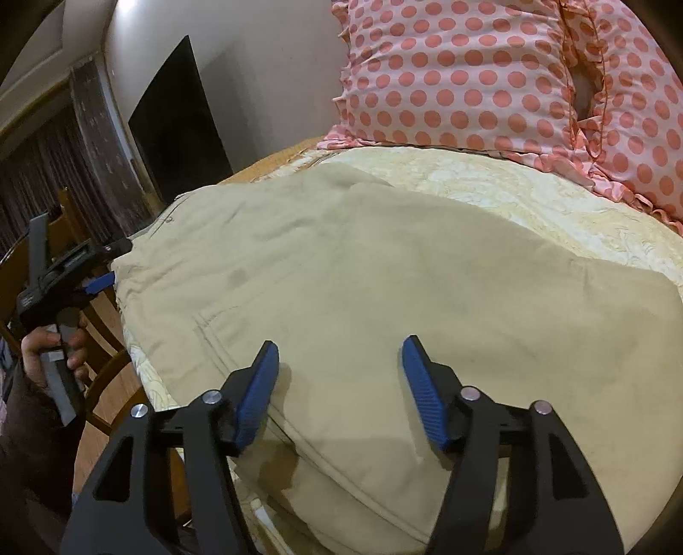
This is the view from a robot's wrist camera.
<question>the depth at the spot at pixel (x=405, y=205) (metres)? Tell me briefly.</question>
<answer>Looks like 0.202 m.</answer>
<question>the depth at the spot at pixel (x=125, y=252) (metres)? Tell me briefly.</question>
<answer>Looks like 0.231 m.</answer>
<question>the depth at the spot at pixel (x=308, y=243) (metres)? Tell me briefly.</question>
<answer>Looks like 0.207 m.</answer>
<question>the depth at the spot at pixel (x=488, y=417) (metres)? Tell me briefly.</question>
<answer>Looks like 0.060 m.</answer>
